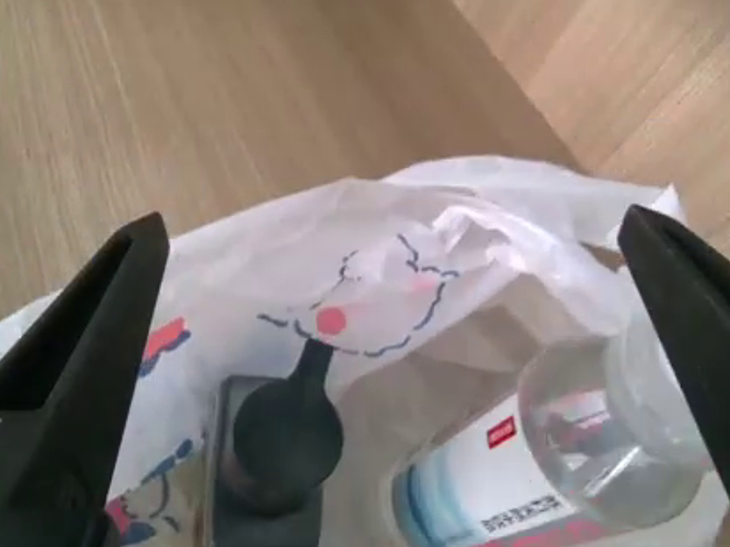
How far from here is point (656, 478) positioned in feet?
0.500

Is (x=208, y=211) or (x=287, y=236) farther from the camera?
(x=208, y=211)

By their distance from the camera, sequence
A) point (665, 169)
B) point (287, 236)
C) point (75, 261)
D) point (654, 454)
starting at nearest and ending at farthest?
point (654, 454) < point (287, 236) < point (75, 261) < point (665, 169)

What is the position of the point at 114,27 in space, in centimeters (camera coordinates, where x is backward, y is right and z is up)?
(-41.4, -18.7, 18.4)

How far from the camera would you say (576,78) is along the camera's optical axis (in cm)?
46.6

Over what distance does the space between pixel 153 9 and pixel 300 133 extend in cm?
15.9

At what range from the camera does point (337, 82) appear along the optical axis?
1.505ft

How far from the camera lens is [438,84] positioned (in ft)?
1.629

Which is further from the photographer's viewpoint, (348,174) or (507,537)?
(348,174)

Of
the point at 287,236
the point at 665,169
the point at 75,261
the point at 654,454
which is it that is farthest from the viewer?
the point at 665,169

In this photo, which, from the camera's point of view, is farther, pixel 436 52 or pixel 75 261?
pixel 436 52

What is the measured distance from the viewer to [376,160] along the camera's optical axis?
1.404 ft

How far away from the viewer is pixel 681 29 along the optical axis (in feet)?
1.276

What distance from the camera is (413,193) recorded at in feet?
0.754

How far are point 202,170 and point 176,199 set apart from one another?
0.030m

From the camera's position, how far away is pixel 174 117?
0.388 m

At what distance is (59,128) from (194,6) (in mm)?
170

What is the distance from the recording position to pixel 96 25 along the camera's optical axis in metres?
0.410

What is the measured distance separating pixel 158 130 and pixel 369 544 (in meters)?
0.288

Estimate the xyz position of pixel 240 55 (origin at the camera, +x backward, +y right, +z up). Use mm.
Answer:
(-441, -98, 171)

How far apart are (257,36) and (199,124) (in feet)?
0.377

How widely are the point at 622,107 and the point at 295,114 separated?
24.9 cm

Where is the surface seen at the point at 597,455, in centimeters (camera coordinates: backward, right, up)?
(-15.7, 6.3, -4.9)
